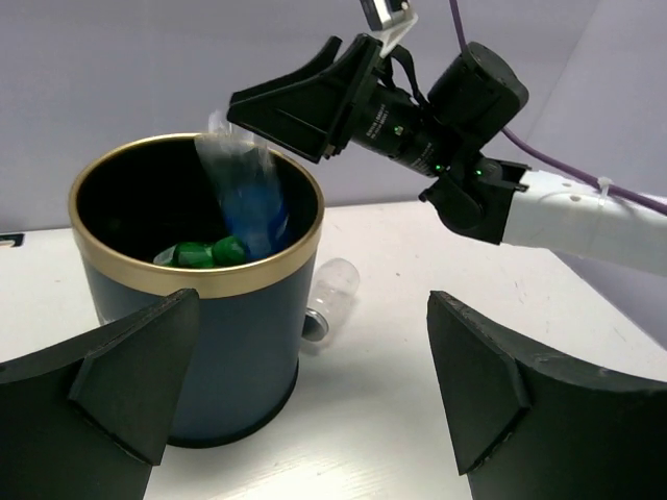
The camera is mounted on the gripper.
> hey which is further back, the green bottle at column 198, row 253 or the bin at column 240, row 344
green bottle
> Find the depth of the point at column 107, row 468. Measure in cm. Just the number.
9.0
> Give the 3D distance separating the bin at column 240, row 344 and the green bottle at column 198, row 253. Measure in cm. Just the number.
12.2
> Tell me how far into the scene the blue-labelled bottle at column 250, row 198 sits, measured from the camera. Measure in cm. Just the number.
39.9
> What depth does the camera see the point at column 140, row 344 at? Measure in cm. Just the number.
10.4
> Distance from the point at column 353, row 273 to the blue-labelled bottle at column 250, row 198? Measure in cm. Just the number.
28.6
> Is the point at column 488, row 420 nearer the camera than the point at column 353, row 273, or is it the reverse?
point at column 488, row 420
